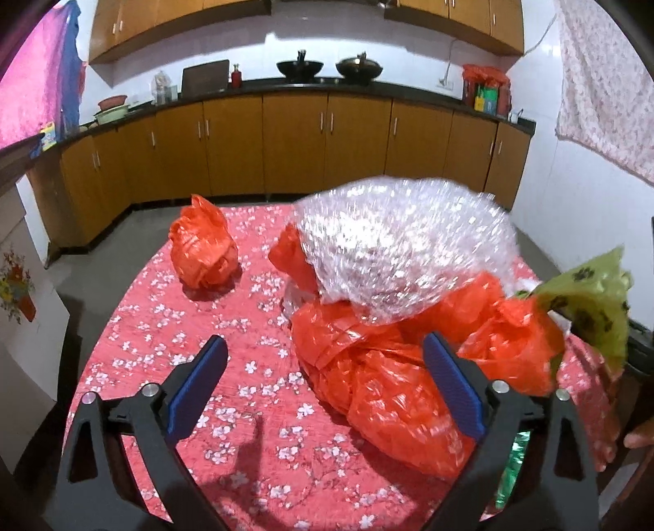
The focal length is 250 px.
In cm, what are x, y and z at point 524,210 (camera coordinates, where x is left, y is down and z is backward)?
(-151.0, -41.6, -143.9)

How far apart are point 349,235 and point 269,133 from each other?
143.9 centimetres

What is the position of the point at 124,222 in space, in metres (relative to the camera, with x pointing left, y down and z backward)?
(1.483, -0.312, -1.392)

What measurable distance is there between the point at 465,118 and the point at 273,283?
1651mm

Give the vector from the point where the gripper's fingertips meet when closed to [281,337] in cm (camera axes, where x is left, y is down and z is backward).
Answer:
(3.7, 2.5, -6.8)

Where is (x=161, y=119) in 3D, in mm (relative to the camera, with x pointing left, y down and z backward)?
(1057, -939, -1151)

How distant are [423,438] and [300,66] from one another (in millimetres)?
1701

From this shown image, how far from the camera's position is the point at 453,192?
0.537ft

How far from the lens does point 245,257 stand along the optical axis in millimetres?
284

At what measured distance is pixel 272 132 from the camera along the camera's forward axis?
1.31 m

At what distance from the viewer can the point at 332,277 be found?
127 mm

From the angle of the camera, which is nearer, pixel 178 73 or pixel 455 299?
pixel 455 299

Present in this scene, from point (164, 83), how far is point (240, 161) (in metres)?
1.04

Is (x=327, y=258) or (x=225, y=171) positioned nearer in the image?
(x=327, y=258)

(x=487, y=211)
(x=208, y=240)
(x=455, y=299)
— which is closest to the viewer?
(x=455, y=299)

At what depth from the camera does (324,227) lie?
13.9cm

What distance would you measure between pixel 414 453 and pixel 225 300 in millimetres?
206

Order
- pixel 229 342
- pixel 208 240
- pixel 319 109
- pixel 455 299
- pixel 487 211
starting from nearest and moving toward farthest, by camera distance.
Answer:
pixel 455 299
pixel 487 211
pixel 229 342
pixel 208 240
pixel 319 109

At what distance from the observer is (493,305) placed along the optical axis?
11.4 centimetres

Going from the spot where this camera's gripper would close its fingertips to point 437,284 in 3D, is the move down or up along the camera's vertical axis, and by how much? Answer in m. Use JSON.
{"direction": "up", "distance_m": 0.025}

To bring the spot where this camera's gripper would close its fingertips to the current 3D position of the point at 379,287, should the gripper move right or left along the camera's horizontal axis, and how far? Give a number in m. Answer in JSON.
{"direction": "right", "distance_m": 0.026}

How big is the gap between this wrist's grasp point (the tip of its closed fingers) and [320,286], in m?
0.02

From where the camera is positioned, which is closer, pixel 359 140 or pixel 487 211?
pixel 487 211

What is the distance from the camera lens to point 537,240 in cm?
132.8

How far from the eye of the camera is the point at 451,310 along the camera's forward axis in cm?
11.6

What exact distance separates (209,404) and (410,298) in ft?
0.50

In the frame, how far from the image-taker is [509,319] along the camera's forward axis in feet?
0.34
